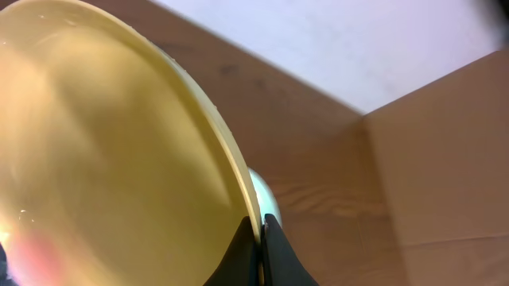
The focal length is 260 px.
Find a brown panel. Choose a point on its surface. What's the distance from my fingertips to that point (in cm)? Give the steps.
Where the fingertips would meet: pixel (251, 236), depth ≈ 9.5 cm
Brown panel: pixel (445, 160), depth ≈ 64.0 cm
Ahead = object depth - fingertip depth = 64.0 - 9.5 = 54.5 cm
Right of the fingertips ≈ 48.5 cm
Down from the fingertips ≈ 1.1 cm
Distance = √(ahead² + right² + down²) = √(54.5² + 48.5² + 1.1²) = 73.0 cm
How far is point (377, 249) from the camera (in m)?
0.62
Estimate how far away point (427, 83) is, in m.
0.72
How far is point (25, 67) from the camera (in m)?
0.12
